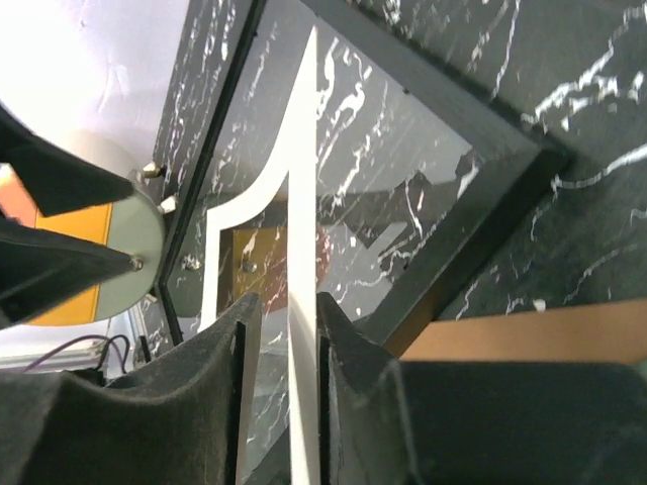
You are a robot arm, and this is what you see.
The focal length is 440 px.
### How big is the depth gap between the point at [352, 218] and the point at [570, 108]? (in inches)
about 5 inches

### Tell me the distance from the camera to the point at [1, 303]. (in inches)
about 10 inches

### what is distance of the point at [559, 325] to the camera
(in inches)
about 8 inches

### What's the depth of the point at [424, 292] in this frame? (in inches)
about 9 inches

